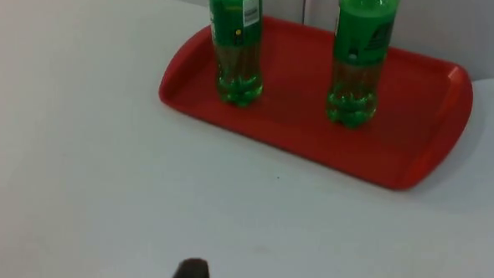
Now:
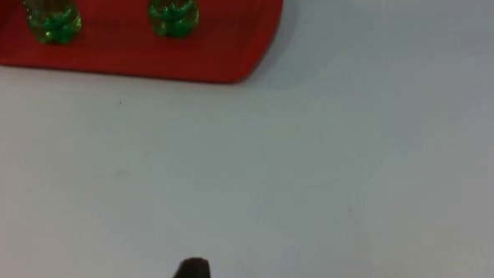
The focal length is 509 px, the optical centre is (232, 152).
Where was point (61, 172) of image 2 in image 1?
[209, 232]
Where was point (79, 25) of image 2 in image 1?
[259, 93]
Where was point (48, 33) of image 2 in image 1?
[230, 95]
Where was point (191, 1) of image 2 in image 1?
[371, 95]
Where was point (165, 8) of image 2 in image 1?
[342, 98]
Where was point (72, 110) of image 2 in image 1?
[233, 172]
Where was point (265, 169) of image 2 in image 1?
out of view
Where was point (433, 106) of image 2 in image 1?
out of view
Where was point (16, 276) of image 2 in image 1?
out of view
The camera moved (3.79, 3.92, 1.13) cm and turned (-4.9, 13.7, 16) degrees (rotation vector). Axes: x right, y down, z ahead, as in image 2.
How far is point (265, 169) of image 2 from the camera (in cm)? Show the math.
Same point in image 1: out of view, so can't triangulate
Depth by eye: about 49.2 cm
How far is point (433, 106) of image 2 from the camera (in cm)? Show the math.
Same point in image 1: out of view, so can't triangulate
Depth by eye: about 53.3 cm
